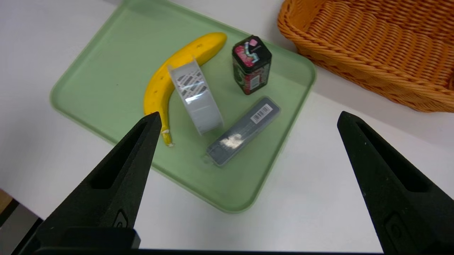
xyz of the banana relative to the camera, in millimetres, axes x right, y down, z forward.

(-104, -57, 342)

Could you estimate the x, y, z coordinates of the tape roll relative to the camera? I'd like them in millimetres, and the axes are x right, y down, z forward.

(-37, -39, 271)

